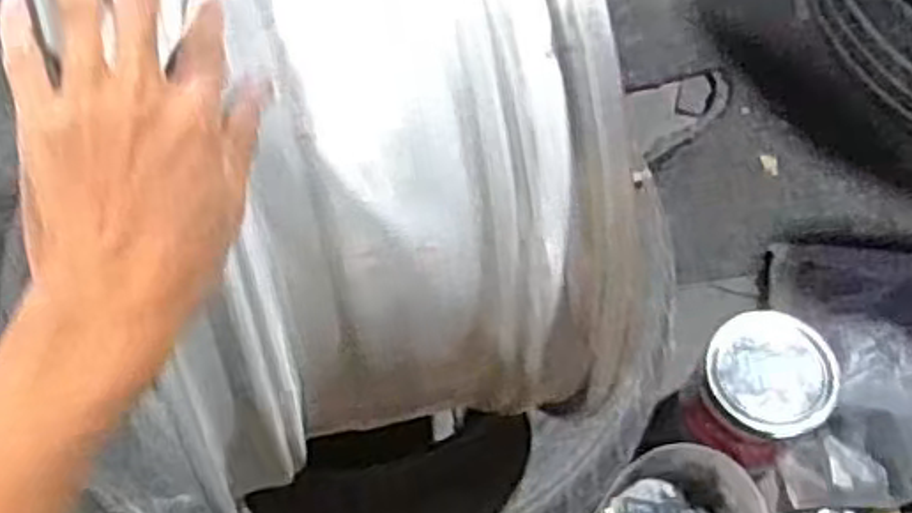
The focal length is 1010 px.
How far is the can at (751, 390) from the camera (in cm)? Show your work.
Edge pixels: (807, 322), (730, 457)
Physical span ≈ 13.1 cm
Span in pixels = √((807 − 730)² + (457 − 322)²) = 155 px
Distance = focal length × physical span / span in pixels = 1010 × 13.1 / 155 = 85.4 cm
